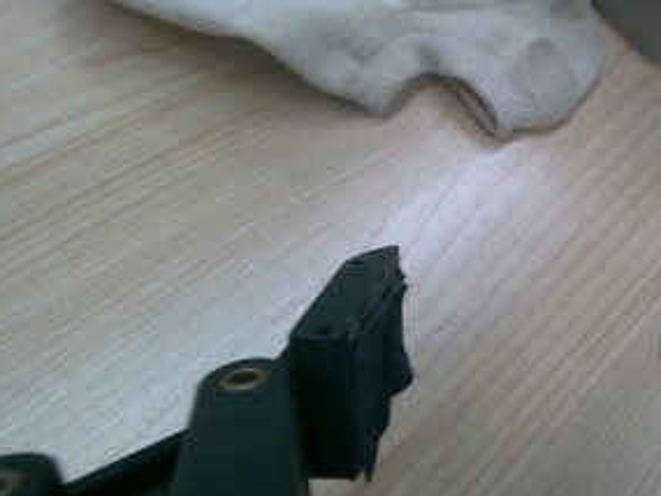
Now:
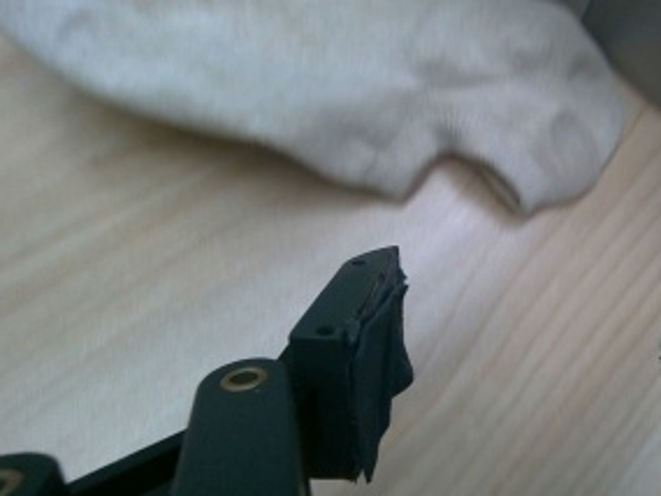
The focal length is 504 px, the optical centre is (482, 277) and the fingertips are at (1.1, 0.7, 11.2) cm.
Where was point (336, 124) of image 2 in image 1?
[322, 31]
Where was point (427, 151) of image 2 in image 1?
[410, 70]
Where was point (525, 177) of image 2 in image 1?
[503, 101]
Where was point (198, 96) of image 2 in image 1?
out of view
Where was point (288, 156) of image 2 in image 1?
[273, 55]
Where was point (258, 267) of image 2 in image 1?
[242, 167]
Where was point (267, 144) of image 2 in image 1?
[254, 41]
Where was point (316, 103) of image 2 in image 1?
[302, 7]
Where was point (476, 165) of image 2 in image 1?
[457, 87]
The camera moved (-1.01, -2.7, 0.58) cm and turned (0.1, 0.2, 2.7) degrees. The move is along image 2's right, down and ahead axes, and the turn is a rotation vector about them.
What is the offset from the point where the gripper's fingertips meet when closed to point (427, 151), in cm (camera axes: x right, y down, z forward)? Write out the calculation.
Same point in image 1: (410, 70)
Lens distortion: small
With the camera's turn undone = (410, 70) rotated by (-0.1, -0.2, -2.7) degrees = (399, 75)
Shift in y = 75 − 151 = -76 px
Pixels from centre = 75 − 277 = -202 px
Depth = (focal length × move down − pixels from centre × move ahead) / shift = (504 × (-2.7) − (-202) × 0.58) / (-76) = (-1360.8 − (-117.16)) / (-76) = -1243.64 / (-76) = 16.4 cm
Right of the camera = (x − centre x) × depth / focal length = (427 − 482) × 16.4 / 504 = -1.8 cm
Down from the camera = (y − centre y) × depth / focal length = (151 − 277) × 16.4 / 504 = -4.1 cm
Offset = (right, down, depth) − fingertips = (-1.8, -4.1, 16.4) − (1.1, 0.7, 11.2) = (-2.9, -4.8, 5.2) cm
Would the fingertips close on that exact spot? no
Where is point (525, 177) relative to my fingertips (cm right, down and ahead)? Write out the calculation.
Same point in image 1: (503, 101)
Lens distortion: small
With the camera's turn undone = (503, 101) rotated by (-0.1, -0.2, -2.7) degrees = (493, 101)
Shift in y = 101 − 177 = -76 px
Pixels from centre = 101 − 277 = -176 px
Depth = (focal length × move down − pixels from centre × move ahead) / shift = (504 × (-2.7) − (-176) × 0.58) / (-76) = (-1360.8 − (-102.08)) / (-76) = -1258.72 / (-76) = 16.6 cm
Right of the camera = (x − centre x) × depth / focal length = (525 − 482) × 16.6 / 504 = 1.4 cm
Down from the camera = (y − centre y) × depth / focal length = (177 − 277) × 16.6 / 504 = -3.3 cm
Offset = (right, down, depth) − fingertips = (1.4, -3.3, 16.6) − (1.1, 0.7, 11.2) = (0.3, -4.0, 5.4) cm
Would the fingertips close on that exact spot? no
